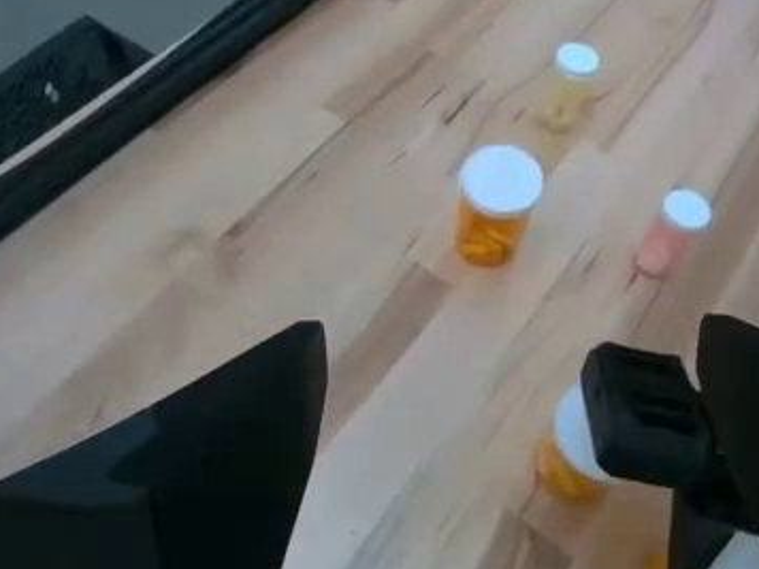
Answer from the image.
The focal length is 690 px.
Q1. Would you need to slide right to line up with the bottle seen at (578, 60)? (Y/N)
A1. Y

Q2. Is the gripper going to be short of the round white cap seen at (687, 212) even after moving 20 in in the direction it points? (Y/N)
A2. N

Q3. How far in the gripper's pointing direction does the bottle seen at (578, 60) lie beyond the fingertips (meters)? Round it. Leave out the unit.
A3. 0.35

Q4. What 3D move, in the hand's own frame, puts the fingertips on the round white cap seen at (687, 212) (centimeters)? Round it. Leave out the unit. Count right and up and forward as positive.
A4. (+12, -7, +27)

